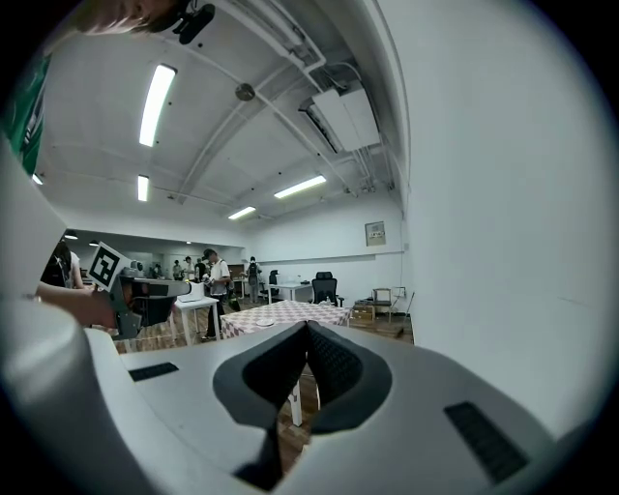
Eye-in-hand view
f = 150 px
### Need depth of the surface at [237, 224] from the camera.
5.32 metres

### How far is the surface at [293, 212] from me, looking through this camera?
4.66 metres

### How much distance separates the camera from the surface at [246, 180]?
3.29 metres

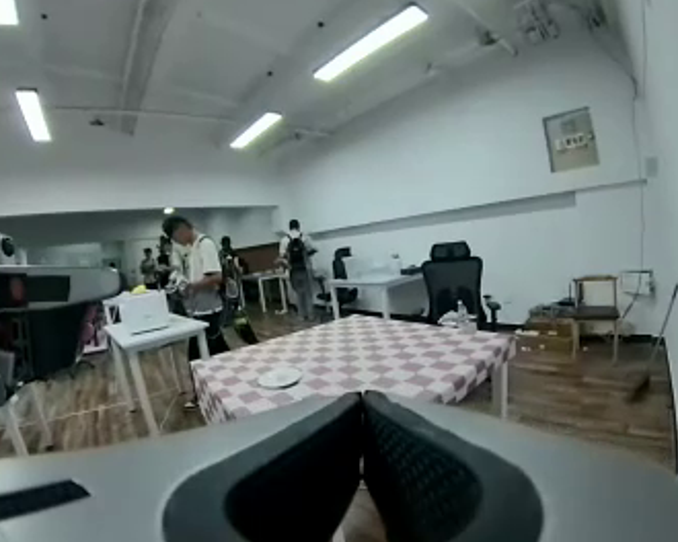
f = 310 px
### Need depth of the surface at [292, 21] from the camera.
2.44 metres

### How far is the surface at [370, 311] from me, looking through this camera?
4.70 metres

### How much distance separates the camera from the surface at [403, 208]?
3.87 metres

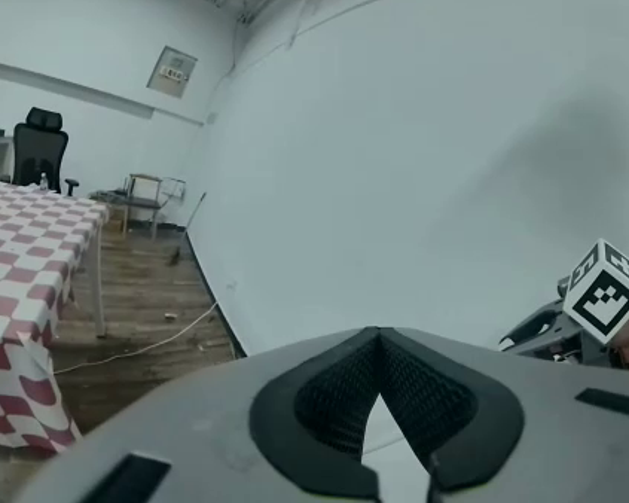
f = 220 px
### Need depth of the surface at [189, 220] from the camera.
2.72 metres

### How far is the surface at [232, 220] from me, looking through this camera?
1.60 metres

### How much distance separates the camera from the surface at [434, 91]?
0.51 metres

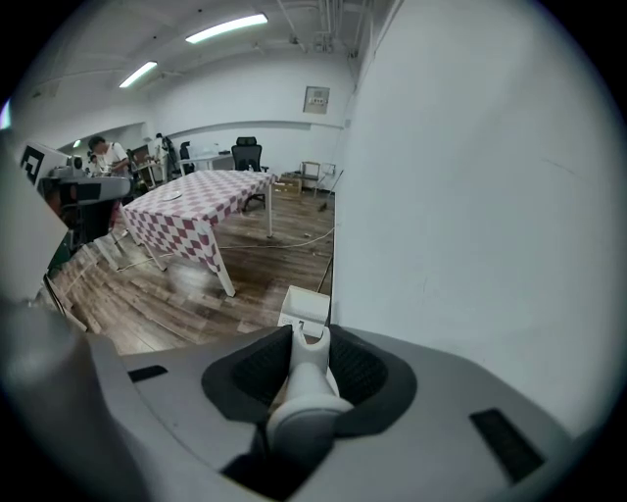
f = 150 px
### Need depth of the surface at [209, 179] from the camera.
1.08 metres

### How far is the surface at [275, 238] from me, looking through this camera?
1.78 metres

### How much distance separates the camera from the surface at [293, 185]?
3.05 metres

